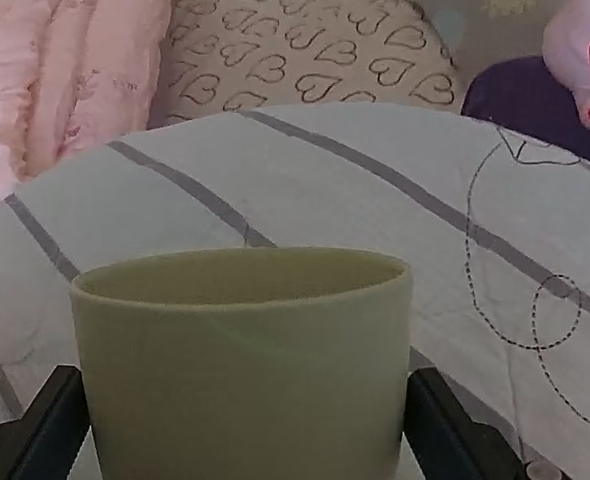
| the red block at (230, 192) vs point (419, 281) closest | Not in the image |
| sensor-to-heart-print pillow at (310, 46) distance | 982 mm |
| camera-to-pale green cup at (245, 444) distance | 79 mm |
